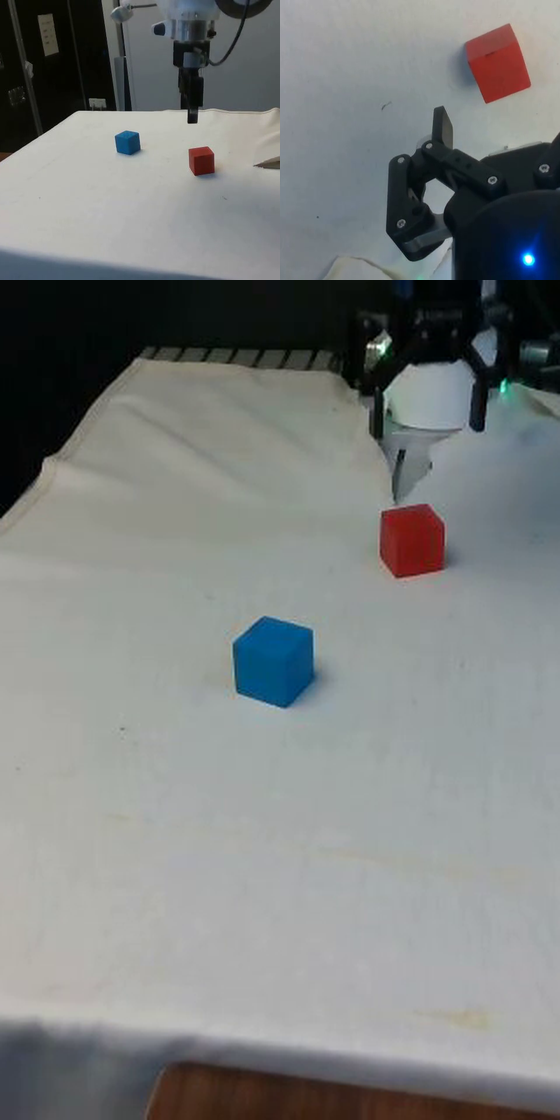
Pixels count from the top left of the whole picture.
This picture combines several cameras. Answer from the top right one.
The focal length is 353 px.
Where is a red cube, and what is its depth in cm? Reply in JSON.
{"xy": [498, 63], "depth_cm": 33.0}
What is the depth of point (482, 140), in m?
0.444
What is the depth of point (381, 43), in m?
0.369
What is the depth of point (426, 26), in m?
0.360
